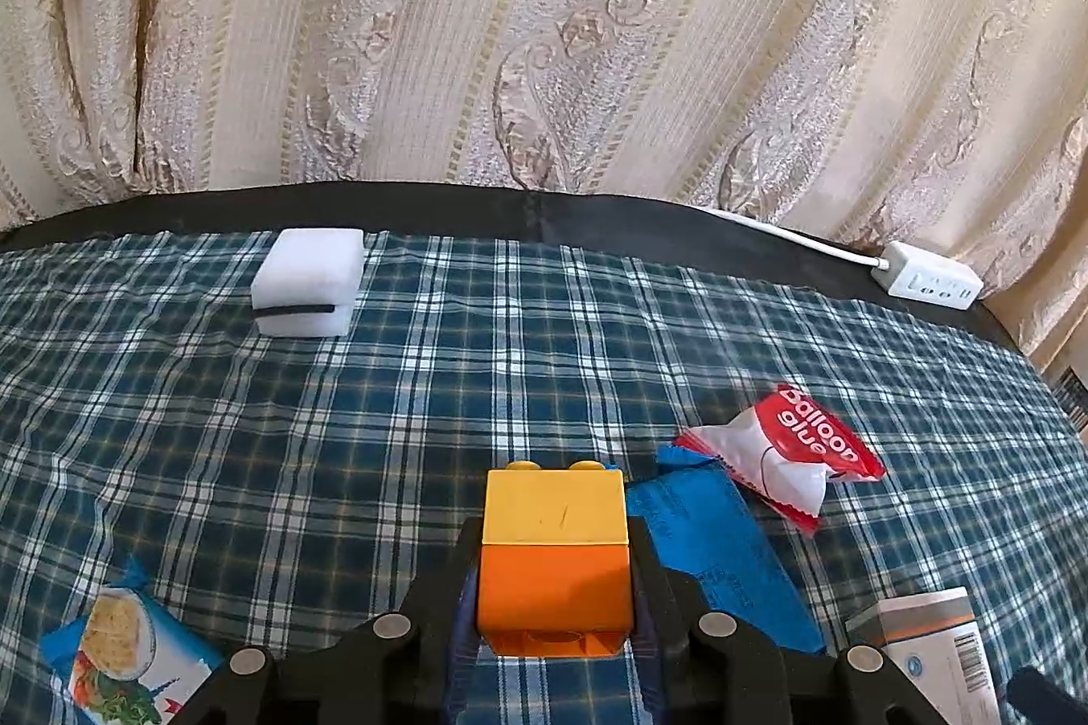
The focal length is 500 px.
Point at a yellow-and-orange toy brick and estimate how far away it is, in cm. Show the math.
Position in the image: (553, 554)
Edge pixels: (481, 559), (629, 559)
Span in the image = 629 - 481 = 148 px
Actual span ≈ 3.1 cm
Distance = focal length × actual span / span in the image = 500 × 3.1 / 148 = 10.5 cm
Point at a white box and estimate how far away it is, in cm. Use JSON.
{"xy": [928, 633], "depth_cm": 13.2}
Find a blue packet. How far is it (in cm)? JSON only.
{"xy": [705, 532], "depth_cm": 14.7}
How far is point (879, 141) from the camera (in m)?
0.30
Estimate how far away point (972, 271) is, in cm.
40.2
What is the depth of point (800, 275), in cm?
33.8
